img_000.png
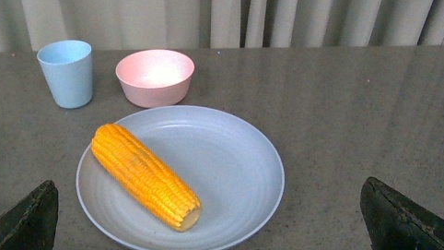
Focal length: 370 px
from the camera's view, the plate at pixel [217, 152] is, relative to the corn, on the right.
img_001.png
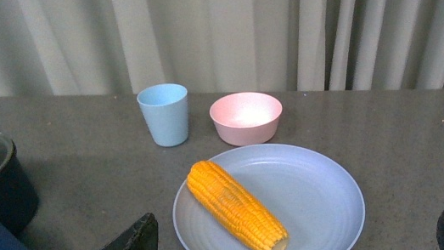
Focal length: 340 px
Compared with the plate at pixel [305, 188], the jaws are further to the left in the image.
